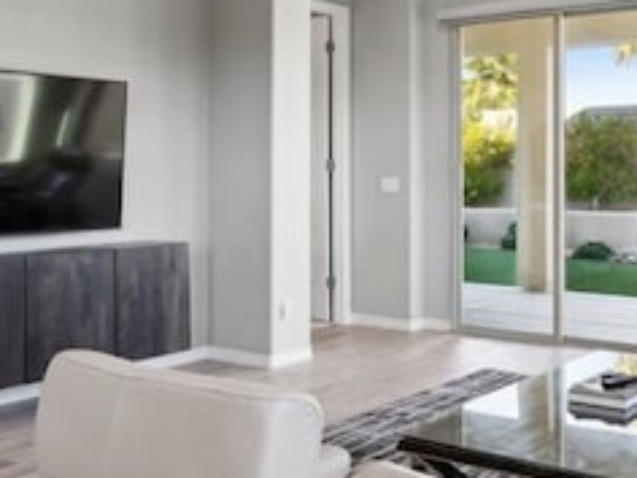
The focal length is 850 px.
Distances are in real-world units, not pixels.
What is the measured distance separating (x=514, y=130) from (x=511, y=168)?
0.28m

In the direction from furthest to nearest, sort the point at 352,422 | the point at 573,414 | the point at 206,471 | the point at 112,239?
the point at 112,239 > the point at 352,422 > the point at 573,414 > the point at 206,471

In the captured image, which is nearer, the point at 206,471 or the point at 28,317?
the point at 206,471

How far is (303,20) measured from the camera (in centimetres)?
561

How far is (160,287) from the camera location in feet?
16.9

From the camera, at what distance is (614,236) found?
18.4ft

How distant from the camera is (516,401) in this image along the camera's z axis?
2951 millimetres

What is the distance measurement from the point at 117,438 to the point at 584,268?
485 cm

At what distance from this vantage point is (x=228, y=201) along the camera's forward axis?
5814mm

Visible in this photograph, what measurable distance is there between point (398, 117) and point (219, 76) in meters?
1.42

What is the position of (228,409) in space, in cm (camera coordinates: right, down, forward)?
(-12, 24, 132)

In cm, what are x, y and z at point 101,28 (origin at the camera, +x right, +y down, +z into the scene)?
(-122, -125, 537)

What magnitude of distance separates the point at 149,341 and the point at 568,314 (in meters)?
2.74

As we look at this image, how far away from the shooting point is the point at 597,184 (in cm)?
563

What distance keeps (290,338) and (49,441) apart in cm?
408

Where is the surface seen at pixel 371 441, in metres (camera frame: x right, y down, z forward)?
(0.26, 0.90, 3.94)

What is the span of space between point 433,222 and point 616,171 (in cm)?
156

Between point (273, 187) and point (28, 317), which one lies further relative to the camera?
point (273, 187)

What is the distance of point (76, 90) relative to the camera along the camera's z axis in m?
5.03

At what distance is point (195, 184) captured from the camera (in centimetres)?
591

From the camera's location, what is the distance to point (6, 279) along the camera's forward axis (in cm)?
453

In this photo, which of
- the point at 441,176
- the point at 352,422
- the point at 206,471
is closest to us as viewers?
the point at 206,471
